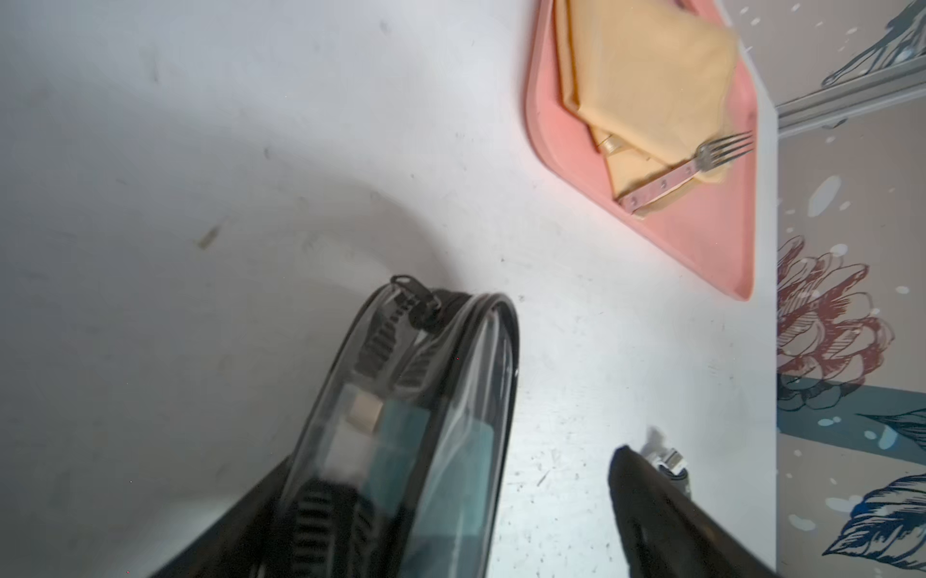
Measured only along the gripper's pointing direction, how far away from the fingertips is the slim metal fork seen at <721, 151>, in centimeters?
Roughly 28.1 centimeters.
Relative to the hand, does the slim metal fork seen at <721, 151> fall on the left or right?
From what I can see, right.
